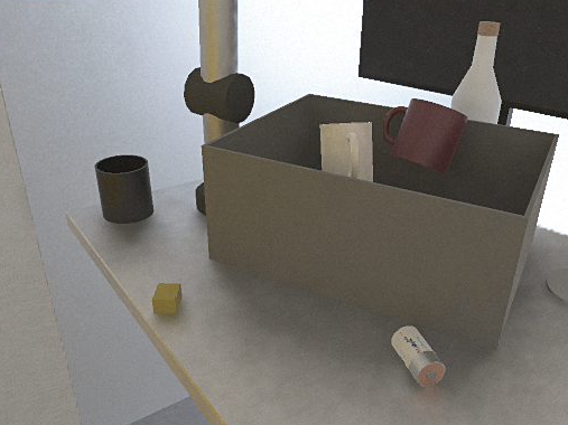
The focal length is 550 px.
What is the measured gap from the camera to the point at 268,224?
70.9 centimetres

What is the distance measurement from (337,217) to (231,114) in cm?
26.9

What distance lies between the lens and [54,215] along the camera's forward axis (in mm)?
1223

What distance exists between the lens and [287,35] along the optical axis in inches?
54.21

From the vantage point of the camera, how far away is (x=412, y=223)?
1.981 ft

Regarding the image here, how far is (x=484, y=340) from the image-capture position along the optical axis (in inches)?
24.28

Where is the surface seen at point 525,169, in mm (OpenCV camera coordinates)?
(359, -64, 807)

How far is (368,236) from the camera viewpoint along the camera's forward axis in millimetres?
640

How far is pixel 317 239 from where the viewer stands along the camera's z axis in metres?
0.679

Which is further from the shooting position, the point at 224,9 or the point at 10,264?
the point at 10,264

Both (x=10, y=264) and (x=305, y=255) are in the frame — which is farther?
(x=10, y=264)

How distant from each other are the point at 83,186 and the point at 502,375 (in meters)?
0.967

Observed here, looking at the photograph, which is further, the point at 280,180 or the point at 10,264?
the point at 10,264

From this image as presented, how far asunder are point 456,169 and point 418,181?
67 mm

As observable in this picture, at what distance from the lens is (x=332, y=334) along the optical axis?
0.641m

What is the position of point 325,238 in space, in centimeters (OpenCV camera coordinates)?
(5.1, 3.2, 67.3)

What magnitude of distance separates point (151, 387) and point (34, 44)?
3.137ft
